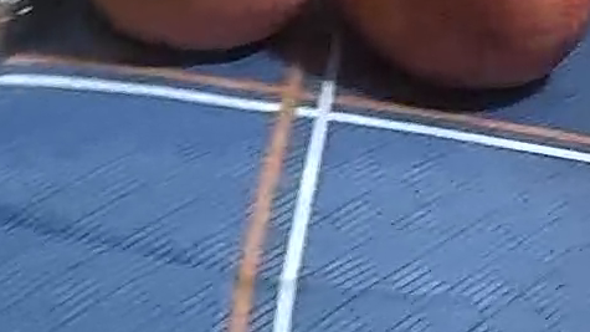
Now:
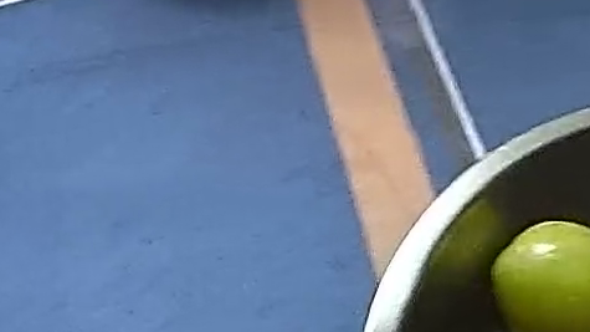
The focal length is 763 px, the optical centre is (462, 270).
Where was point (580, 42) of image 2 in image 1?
out of view
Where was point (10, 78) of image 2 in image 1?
out of view
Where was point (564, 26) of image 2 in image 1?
out of view
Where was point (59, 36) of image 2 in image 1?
out of view
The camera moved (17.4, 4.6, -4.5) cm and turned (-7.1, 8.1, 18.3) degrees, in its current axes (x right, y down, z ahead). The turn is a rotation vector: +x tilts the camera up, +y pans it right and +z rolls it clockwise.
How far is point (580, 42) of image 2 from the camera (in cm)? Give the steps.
Same point in image 1: out of view, so can't triangulate
Depth ≈ 30.2 cm
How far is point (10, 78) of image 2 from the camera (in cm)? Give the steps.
Same point in image 1: out of view, so can't triangulate
Depth ≈ 24.1 cm
